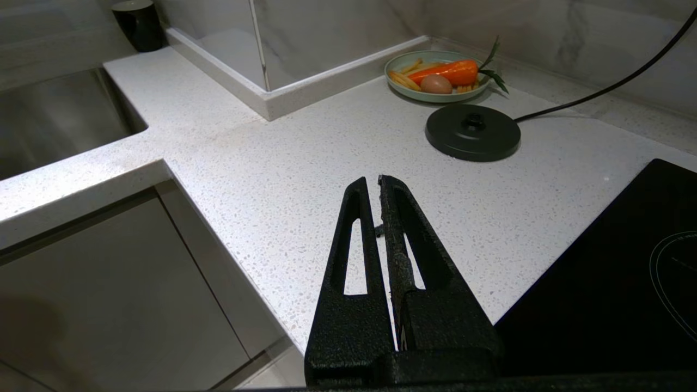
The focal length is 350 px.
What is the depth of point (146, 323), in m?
0.70
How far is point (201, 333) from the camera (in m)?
0.83
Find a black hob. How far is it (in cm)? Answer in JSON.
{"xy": [603, 317], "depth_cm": 32.4}
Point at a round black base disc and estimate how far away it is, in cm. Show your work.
Location: (472, 132)
Edges: (426, 126), (519, 139)
Apparent size = sqrt((519 - 426)**2 + (139 - 126)**2) = 94 px
Physical size ~ 13.7 cm
Depth = focal length * physical size / apparent size = 350 * 13.7 / 94 = 51.0 cm
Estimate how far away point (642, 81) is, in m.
0.52
